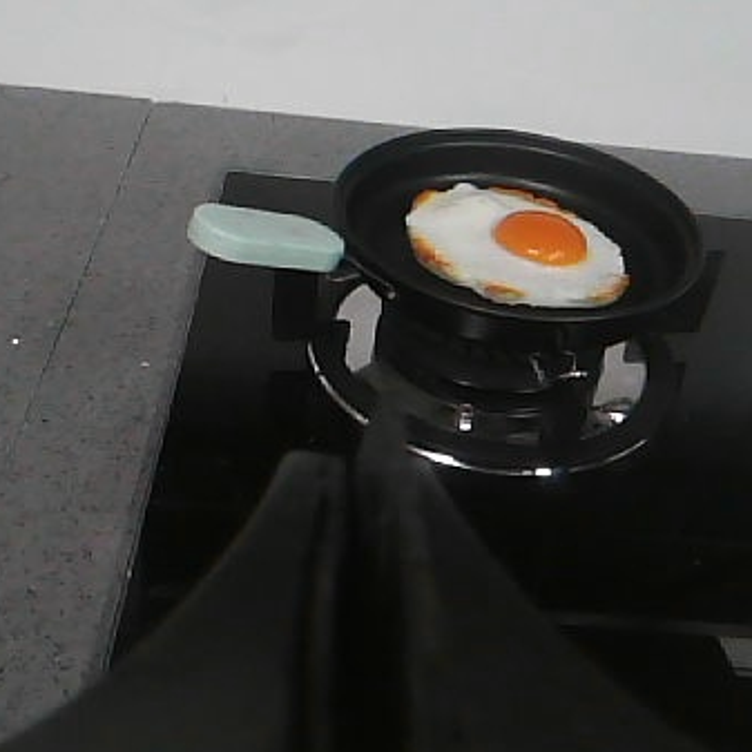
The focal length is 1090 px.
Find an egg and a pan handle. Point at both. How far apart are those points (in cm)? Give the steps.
Egg: at (509, 244), depth ≈ 48.5 cm
Pan handle: at (237, 233), depth ≈ 39.2 cm
Difference across the image ≈ 11.0 cm
Depth difference = 48.5 - 39.2 = 9.3 cm
Total distance = sqrt(difference across the image^2 + depth difference^2) = sqrt(11.0^2 + 9.3^2) = 14.4 cm
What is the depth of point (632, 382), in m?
0.518
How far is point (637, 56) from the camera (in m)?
0.731
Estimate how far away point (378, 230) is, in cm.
49.8
